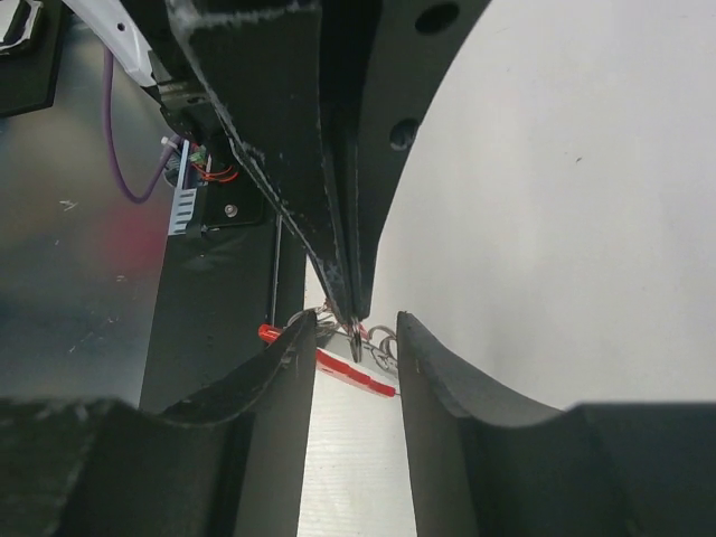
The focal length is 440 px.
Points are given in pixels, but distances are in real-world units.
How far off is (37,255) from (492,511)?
2.051 ft

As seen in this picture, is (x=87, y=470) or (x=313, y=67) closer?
(x=87, y=470)

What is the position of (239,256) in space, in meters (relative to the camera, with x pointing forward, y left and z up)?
(0.461, 0.126, 0.019)

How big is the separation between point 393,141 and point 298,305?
338 millimetres

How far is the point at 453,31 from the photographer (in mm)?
86

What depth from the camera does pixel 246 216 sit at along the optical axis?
1.538 feet

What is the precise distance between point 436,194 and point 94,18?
1.060 feet

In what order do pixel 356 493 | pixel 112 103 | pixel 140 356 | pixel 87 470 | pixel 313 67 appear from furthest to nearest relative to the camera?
1. pixel 112 103
2. pixel 140 356
3. pixel 356 493
4. pixel 313 67
5. pixel 87 470

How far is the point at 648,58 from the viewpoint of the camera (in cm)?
43.5

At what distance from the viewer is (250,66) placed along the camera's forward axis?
0.256 feet

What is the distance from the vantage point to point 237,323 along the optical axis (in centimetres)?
43.8

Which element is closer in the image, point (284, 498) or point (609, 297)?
point (284, 498)

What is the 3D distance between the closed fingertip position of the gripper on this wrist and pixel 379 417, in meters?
0.258

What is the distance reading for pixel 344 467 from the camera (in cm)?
37.7

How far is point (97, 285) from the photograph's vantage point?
0.493 metres

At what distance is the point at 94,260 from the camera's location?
0.506 meters

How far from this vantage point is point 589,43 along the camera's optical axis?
45.5 cm

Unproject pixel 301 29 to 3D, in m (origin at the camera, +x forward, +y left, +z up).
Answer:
(0.073, 0.010, 0.041)

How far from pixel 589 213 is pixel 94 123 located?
611mm

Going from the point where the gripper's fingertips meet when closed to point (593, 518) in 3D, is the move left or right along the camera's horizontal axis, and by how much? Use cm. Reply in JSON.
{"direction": "right", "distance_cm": 2.0}

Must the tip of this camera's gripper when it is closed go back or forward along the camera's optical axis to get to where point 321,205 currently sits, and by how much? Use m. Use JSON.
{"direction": "back", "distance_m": 0.032}

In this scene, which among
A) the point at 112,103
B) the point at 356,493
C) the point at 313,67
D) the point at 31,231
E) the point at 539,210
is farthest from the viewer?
the point at 112,103

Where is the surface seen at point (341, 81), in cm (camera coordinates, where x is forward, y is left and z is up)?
(9.4, 0.4, 4.2)

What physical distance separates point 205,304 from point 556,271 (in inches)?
13.55

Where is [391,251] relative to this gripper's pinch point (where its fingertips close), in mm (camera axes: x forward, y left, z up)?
(281, -32, 40)

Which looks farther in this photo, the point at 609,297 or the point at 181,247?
the point at 181,247

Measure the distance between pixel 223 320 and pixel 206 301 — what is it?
0.098 feet
